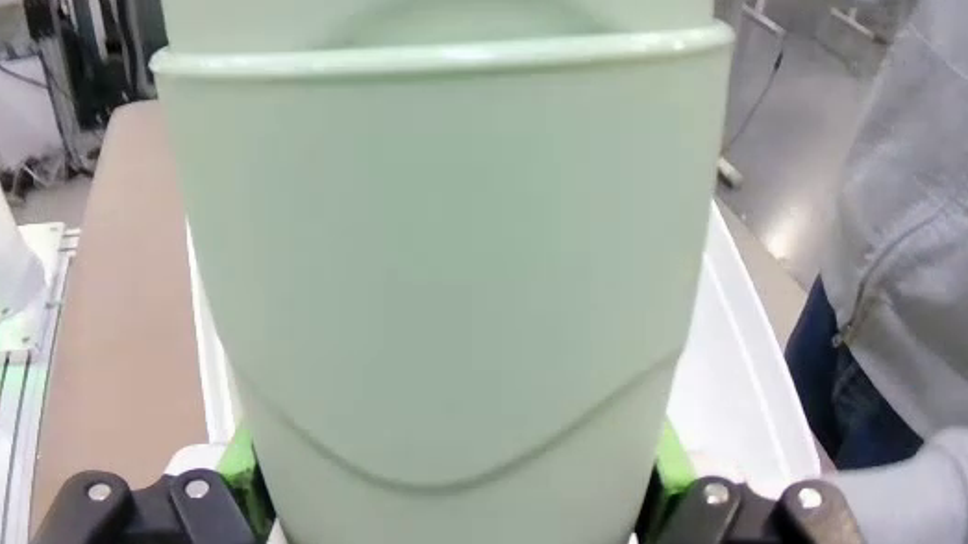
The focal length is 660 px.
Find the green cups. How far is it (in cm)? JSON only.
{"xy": [439, 161], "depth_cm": 5.6}
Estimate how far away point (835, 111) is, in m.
2.874
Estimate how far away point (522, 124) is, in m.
0.055
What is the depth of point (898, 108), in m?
0.436
